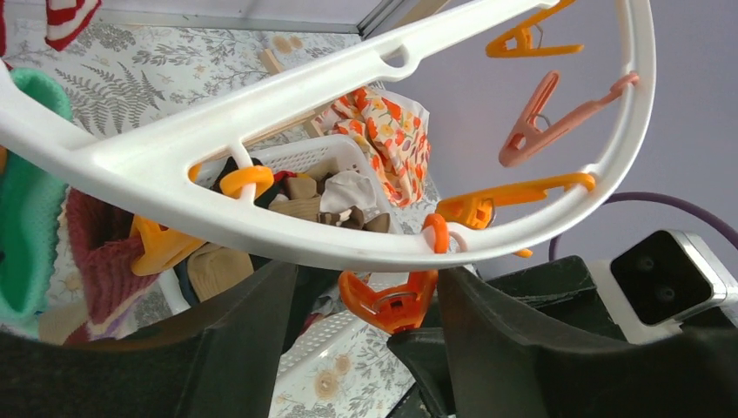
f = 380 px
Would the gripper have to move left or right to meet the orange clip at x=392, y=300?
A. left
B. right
B
